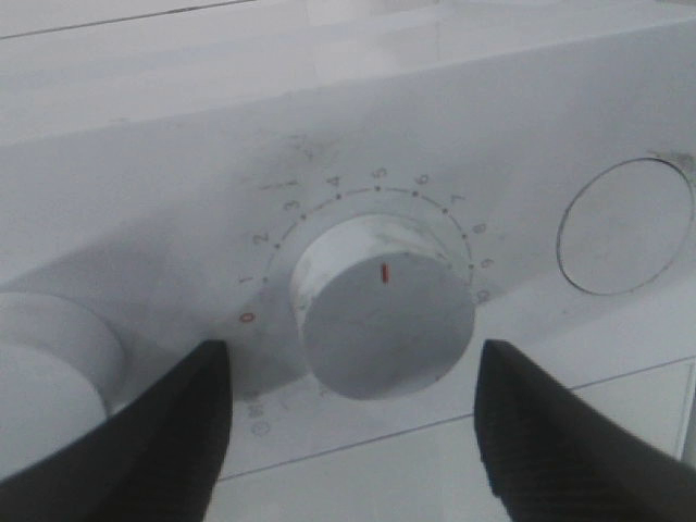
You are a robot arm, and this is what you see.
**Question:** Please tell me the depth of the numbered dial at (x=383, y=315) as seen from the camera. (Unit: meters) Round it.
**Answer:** 0.11

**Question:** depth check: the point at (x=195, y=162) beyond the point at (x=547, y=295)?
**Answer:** No

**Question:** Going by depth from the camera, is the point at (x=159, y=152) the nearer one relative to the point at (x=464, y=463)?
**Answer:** Yes

